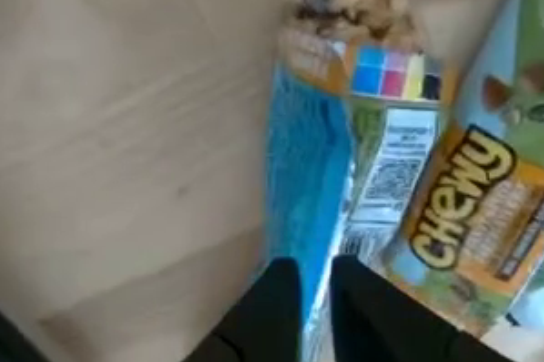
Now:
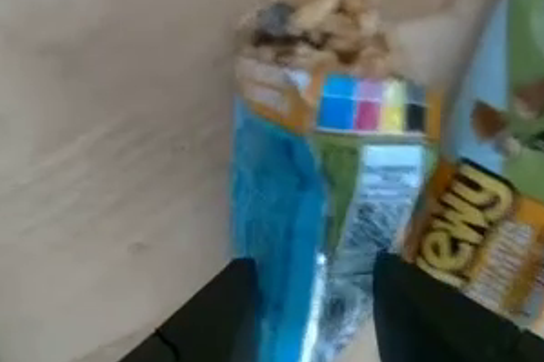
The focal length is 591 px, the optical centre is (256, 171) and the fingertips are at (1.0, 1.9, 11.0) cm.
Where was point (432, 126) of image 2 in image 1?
[446, 95]
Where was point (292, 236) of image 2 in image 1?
[320, 185]
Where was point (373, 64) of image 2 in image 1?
[400, 40]
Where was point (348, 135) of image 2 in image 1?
[375, 99]
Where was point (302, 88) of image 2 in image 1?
[340, 56]
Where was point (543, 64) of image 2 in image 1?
out of view
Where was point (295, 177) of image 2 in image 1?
[326, 133]
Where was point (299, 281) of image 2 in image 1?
[324, 223]
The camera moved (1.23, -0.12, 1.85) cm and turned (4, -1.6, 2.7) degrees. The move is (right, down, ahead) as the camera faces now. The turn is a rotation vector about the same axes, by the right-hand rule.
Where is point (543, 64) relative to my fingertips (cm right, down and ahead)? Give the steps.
In image 1: out of view, so can't triangulate
Depth by eye ≈ 10.7 cm
Right of the camera = (x - centre x) × depth / focal length = (543 - 256) × 10.7 / 591 = 5.2 cm
Down from the camera = (y - centre y) × depth / focal length = (64 - 171) × 10.7 / 591 = -1.9 cm
From the fingertips = (right, down, depth) - fingertips = (5.2, -1.9, 10.7) - (1.0, 1.9, 11.0) = (4.2, -3.8, -0.3) cm
If I closed now, would that point be between the fingertips? no
